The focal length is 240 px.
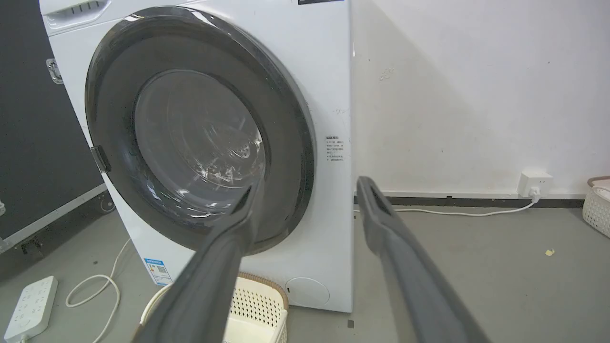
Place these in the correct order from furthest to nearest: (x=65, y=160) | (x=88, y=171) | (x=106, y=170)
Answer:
(x=88, y=171) → (x=65, y=160) → (x=106, y=170)

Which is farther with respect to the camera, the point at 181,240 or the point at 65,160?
the point at 65,160

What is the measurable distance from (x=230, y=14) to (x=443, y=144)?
0.846m

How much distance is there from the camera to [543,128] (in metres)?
0.801

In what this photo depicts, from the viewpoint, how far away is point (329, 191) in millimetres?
449

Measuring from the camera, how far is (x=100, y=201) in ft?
3.888

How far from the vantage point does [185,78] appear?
1.398 feet

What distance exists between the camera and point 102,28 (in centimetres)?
41.7

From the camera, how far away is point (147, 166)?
528 mm

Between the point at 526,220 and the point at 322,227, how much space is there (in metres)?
0.889

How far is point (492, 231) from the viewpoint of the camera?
32.58 inches

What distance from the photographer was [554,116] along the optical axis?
779 mm

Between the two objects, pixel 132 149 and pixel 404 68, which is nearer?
pixel 132 149

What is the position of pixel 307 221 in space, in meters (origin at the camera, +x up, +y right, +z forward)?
(-0.109, 0.007, 0.491)

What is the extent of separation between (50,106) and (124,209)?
75.1cm

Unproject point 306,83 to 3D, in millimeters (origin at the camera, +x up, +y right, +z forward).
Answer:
(141, 3, 380)

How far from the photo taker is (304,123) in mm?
357

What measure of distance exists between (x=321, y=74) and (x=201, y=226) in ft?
1.326

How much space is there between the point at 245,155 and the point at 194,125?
12.7cm

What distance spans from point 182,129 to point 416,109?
2.535ft

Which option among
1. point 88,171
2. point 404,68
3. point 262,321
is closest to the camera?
point 262,321

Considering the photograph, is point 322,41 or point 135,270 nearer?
point 322,41

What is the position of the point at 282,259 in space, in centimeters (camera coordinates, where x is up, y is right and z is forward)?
(-21.4, -5.2, 55.2)
